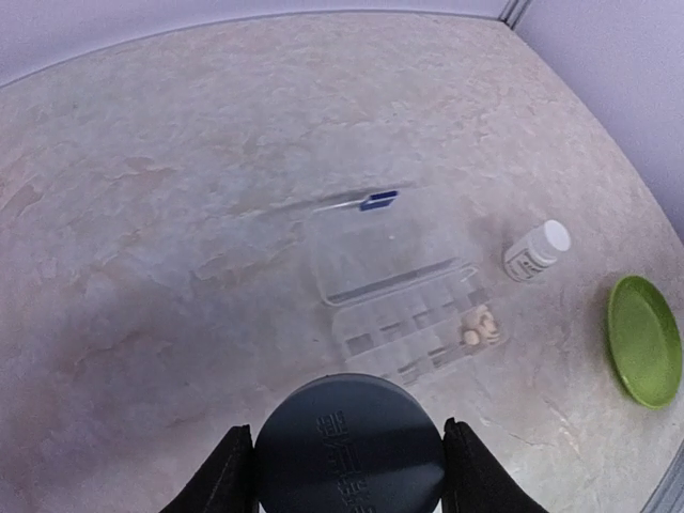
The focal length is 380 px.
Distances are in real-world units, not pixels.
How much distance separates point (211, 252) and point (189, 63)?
0.756 ft

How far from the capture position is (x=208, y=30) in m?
0.377

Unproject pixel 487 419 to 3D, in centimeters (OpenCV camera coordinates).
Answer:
(10.7, 12.1, 24.9)

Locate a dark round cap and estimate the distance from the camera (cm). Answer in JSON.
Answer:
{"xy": [350, 428], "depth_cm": 8.5}

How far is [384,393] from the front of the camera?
8.9cm

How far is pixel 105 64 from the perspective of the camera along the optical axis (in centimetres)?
32.1

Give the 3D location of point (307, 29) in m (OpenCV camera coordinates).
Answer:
(-0.045, -0.285, 0.414)

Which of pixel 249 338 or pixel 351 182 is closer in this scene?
pixel 249 338

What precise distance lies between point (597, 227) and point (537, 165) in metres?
0.106

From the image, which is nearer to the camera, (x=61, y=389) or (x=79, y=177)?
(x=61, y=389)

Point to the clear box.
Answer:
(374, 326)

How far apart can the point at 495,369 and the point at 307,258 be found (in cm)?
16.8

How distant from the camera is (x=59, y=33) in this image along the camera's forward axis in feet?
0.991

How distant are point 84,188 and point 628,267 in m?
0.570

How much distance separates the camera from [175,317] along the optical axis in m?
0.233

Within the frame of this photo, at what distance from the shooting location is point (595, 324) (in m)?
0.313

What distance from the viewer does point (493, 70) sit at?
1.565 ft

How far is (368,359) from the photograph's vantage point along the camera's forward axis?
25.1 cm

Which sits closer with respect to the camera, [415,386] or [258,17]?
[415,386]
